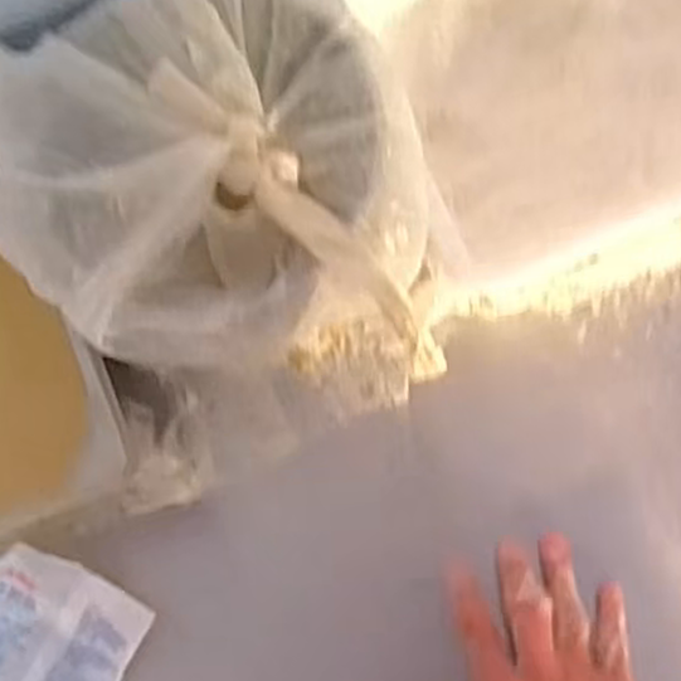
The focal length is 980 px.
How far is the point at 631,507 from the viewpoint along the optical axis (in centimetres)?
60.8

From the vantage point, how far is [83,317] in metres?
0.530

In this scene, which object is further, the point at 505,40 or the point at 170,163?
the point at 505,40

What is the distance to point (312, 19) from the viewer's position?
0.562 metres

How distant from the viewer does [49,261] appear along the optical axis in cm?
51.7

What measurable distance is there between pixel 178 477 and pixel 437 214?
0.760ft

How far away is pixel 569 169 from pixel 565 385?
0.132 m

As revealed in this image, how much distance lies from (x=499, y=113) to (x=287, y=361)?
203mm

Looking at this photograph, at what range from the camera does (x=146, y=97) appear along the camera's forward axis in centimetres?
53.1

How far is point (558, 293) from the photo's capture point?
2.079 feet

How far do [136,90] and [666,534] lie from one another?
1.323 feet

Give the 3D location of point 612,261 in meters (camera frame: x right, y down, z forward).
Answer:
(0.173, -0.048, 0.633)

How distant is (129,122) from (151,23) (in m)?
0.075

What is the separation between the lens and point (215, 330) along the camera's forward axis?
53.3 centimetres

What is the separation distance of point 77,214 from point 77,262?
24 mm

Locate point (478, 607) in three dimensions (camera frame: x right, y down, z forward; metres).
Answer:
(0.082, 0.158, 0.565)

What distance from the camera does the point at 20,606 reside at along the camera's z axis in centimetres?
59.3

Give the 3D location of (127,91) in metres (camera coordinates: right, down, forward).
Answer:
(-0.110, -0.127, 0.531)

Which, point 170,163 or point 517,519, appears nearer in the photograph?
point 170,163

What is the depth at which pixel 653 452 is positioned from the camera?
610 mm

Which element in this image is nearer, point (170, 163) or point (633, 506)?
point (170, 163)
